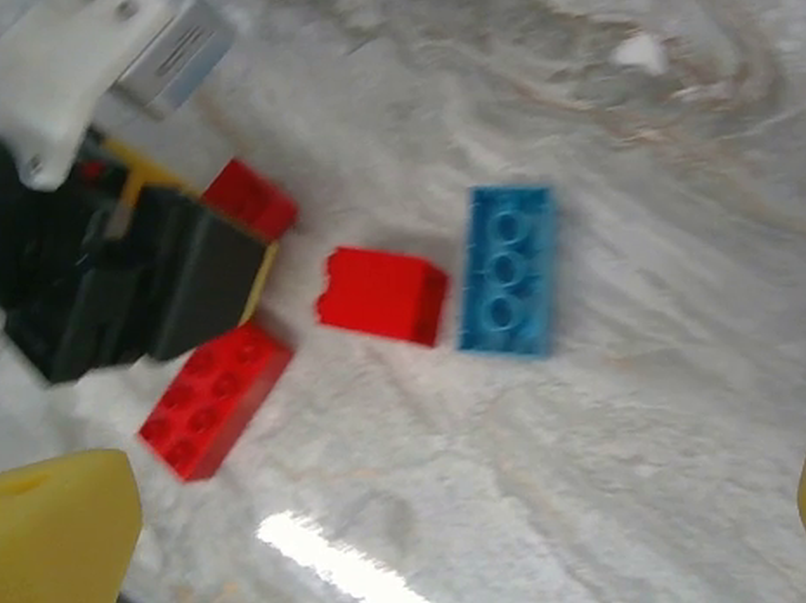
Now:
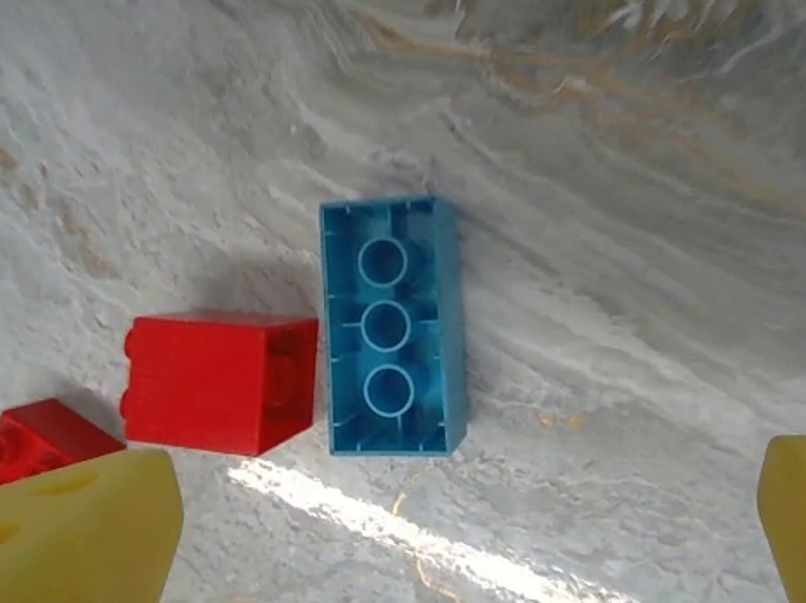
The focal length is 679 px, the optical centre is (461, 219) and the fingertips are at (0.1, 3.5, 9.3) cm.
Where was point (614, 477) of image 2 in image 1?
[650, 404]
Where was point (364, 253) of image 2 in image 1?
[495, 221]
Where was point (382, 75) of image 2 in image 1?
[515, 117]
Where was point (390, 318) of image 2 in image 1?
[506, 265]
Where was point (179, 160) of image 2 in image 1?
[366, 159]
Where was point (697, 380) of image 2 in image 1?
[716, 339]
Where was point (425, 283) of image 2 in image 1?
[532, 246]
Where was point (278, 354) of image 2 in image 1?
[425, 286]
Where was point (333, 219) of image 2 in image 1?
[478, 197]
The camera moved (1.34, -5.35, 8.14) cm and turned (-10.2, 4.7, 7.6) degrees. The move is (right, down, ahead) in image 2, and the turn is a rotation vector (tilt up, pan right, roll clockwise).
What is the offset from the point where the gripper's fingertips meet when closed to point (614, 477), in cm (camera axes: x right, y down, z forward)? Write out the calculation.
Match in image 1: (650, 404)
Lens distortion: small
Without the rotation = (650, 404) rotated by (10.2, -4.7, -7.6) degrees = (601, 255)
Shift in y = 255 - 477 = -222 px
Pixels from centre = 255 - 219 = 36 px
Depth = (focal length * move down - pixels from centre * move ahead) / shift = (679 * (-5.35) - 36 * 8.14) / (-222) = (-3632.65 - 293.04) / (-222) = -3925.69 / (-222) = 17.7 cm
Right of the camera = (x - centre x) * depth / focal length = (614 - 461) * 17.7 / 679 = 4.0 cm
Down from the camera = (y - centre y) * depth / focal length = (477 - 219) * 17.7 / 679 = 6.7 cm
From the fingertips = (right, down, depth) - fingertips = (4.0, 6.7, 17.7) - (0.1, 3.5, 9.3) = (3.9, 3.2, 8.4) cm
Would closing now pinch that exact spot? no
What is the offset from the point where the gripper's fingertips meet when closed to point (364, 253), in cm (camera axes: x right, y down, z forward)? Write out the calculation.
Match in image 1: (495, 221)
Lens distortion: small
Without the rotation = (495, 221) rotated by (10.2, -4.7, -7.6) degrees = (431, 98)
Shift in y = 98 - 253 = -155 px
Pixels from centre = 98 - 219 = -121 px
Depth = (focal length * move down - pixels from centre * move ahead) / shift = (679 * (-5.35) - (-121) * 8.14) / (-155) = (-3632.65 - (-984.94)) / (-155) = -2647.71 / (-155) = 17.1 cm
Right of the camera = (x - centre x) * depth / focal length = (364 - 461) * 17.1 / 679 = -2.4 cm
Down from the camera = (y - centre y) * depth / focal length = (253 - 219) * 17.1 / 679 = 0.9 cm
From the fingertips = (right, down, depth) - fingertips = (-2.4, 0.9, 17.1) - (0.1, 3.5, 9.3) = (-2.5, -2.6, 7.8) cm
Would closing now pinch that exact spot? no
